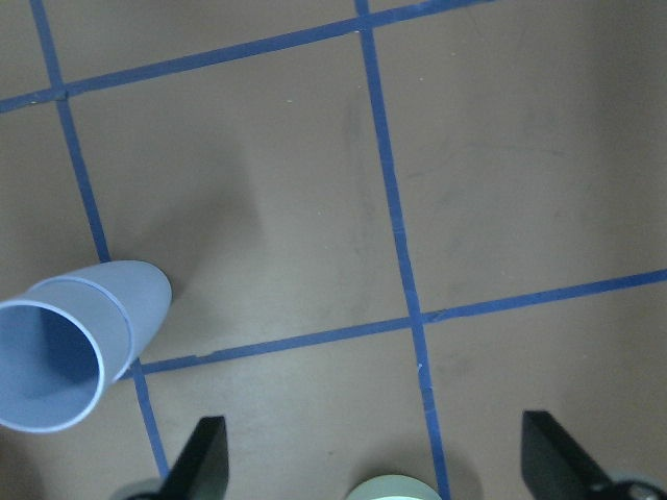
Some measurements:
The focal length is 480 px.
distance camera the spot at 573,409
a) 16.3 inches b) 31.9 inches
a
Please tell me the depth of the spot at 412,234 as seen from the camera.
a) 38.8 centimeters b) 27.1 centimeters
a
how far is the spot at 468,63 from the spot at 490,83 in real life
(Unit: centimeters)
2.3 centimeters
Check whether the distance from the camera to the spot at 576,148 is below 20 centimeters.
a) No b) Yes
a
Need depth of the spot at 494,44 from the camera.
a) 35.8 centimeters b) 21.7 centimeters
a
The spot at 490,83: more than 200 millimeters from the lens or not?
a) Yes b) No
a
